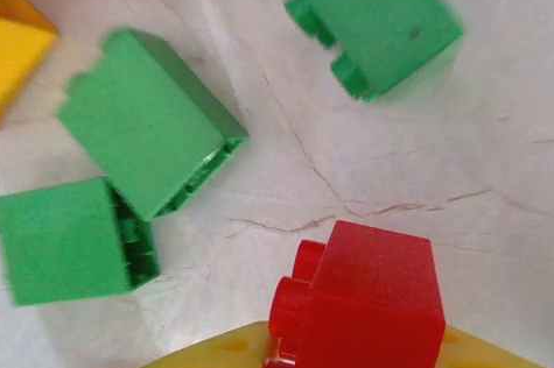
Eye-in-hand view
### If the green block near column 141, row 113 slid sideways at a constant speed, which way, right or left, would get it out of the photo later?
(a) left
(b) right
b

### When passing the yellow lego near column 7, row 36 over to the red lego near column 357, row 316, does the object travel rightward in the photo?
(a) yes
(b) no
a

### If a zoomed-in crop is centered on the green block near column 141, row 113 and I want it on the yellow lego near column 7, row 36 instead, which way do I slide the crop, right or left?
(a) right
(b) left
b

